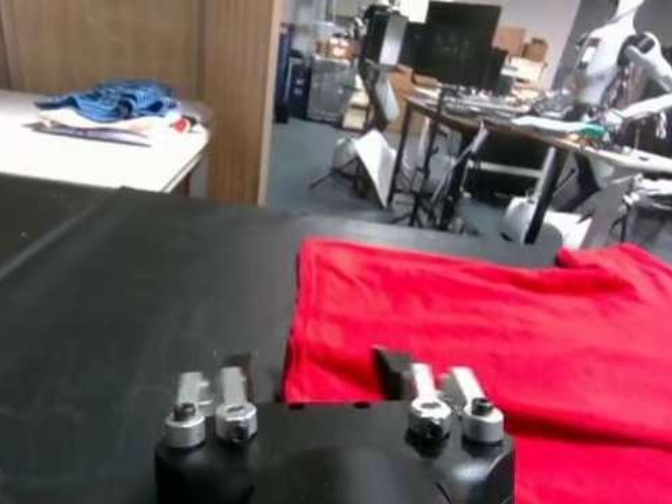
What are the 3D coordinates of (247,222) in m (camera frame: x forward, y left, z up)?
(0.513, 0.103, 0.034)

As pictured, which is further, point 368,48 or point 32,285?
point 368,48

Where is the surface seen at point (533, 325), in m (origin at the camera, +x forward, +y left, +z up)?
(0.404, -0.171, -0.064)

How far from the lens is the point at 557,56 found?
672.7 cm

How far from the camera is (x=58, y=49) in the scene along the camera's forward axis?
1.125 m

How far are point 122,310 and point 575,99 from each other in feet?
9.684

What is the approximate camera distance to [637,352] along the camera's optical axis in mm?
400

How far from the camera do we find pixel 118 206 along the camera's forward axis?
0.497 metres

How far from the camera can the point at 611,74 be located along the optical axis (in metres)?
2.508

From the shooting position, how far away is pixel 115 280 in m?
0.360

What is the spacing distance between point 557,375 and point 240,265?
27.9 cm

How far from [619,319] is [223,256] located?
0.387m

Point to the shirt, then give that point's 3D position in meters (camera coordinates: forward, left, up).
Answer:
(520, 343), at (0.376, -0.149, -0.074)

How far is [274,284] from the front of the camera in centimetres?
39.9

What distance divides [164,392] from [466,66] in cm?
209.5

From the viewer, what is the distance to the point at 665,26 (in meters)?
6.705

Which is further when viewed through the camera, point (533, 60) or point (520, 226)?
point (533, 60)

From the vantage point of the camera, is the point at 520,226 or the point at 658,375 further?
the point at 520,226
